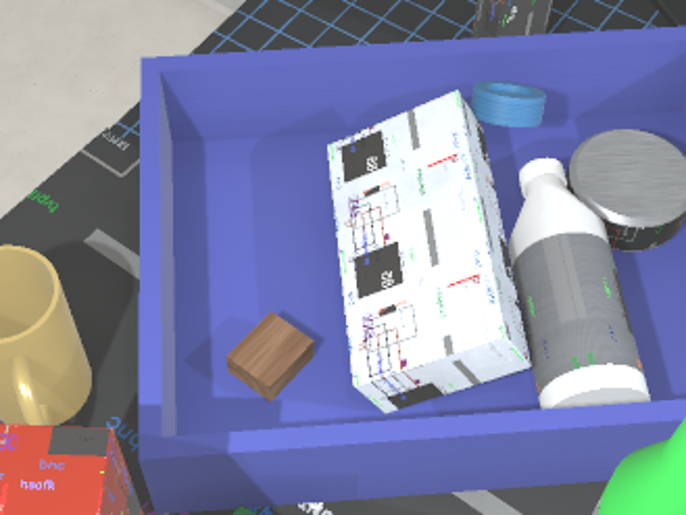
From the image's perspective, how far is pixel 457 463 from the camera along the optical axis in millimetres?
634

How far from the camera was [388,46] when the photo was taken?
778 mm

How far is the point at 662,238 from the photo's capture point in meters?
0.761

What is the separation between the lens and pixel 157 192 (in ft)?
2.302

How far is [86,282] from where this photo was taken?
2.468 ft
